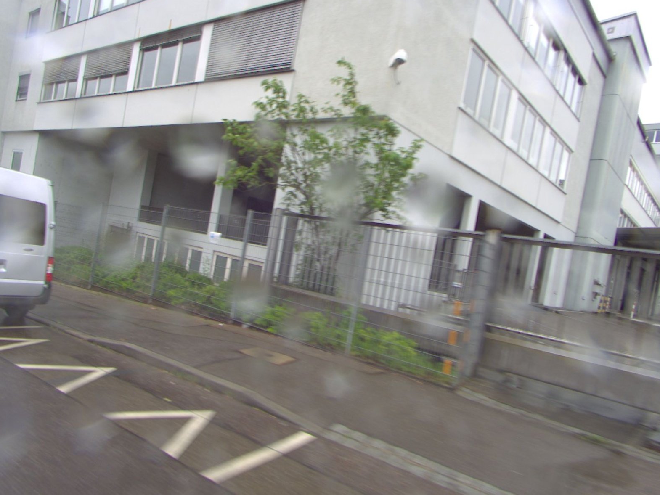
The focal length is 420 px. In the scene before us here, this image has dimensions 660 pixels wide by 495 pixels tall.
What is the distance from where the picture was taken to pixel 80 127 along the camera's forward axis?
17.9 m

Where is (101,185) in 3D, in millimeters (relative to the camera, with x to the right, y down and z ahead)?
(-12900, -3362, 22924)

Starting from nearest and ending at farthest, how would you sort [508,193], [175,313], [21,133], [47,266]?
[47,266] → [175,313] → [508,193] → [21,133]

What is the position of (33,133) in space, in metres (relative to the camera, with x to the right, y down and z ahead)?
(-15.44, -5.70, 21.08)

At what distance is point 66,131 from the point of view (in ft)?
61.2

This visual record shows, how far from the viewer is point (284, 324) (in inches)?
290

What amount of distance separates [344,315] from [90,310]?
194 inches

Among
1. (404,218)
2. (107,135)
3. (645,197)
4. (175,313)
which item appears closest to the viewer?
(175,313)

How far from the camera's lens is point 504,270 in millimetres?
6679

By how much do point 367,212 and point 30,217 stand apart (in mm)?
6462

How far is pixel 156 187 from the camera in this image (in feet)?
70.0

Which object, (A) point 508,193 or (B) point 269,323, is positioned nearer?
(B) point 269,323

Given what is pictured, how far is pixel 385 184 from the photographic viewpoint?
31.7ft

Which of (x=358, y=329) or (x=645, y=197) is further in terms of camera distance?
(x=645, y=197)

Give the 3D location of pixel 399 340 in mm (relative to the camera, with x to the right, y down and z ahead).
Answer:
(1125, 1450, 6758)

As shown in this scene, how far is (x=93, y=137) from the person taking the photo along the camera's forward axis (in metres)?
19.1

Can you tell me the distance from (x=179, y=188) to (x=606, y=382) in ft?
68.6

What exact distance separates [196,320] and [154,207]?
15.2 meters

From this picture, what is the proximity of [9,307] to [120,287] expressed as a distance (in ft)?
12.7

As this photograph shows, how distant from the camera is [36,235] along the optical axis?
619 centimetres

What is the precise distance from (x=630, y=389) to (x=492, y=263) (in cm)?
233

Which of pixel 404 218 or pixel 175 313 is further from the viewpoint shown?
pixel 404 218

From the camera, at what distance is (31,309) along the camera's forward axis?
6590mm
